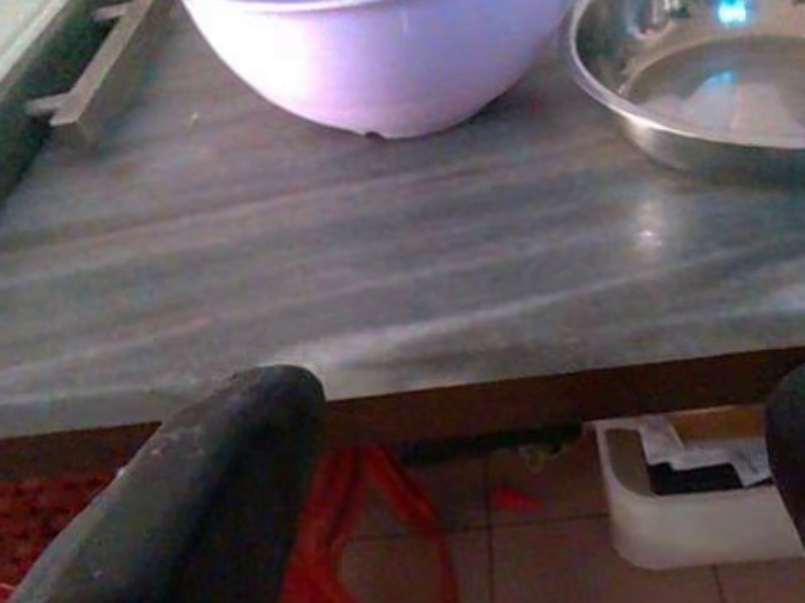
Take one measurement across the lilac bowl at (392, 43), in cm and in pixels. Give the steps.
True span ≈ 10.5 cm
Opposite edges: (208, 43), (545, 43)
Span in the image = 545 - 208 = 337 px
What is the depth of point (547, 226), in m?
0.213
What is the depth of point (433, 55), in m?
0.204
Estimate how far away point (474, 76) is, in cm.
21.8
